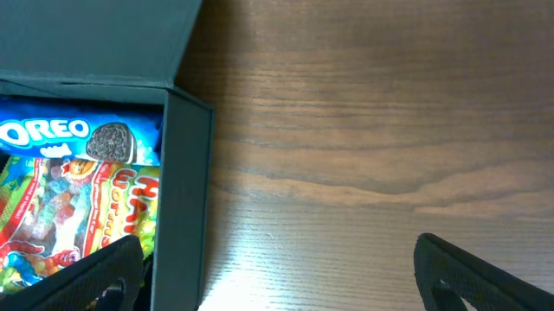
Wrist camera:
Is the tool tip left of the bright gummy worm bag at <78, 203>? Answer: no
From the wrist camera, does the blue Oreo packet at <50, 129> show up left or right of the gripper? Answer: left
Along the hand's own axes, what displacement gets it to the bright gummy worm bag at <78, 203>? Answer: 16.4 centimeters left / 6.3 centimeters down / 12.1 centimeters forward
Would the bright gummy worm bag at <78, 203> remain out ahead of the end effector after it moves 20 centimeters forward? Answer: no
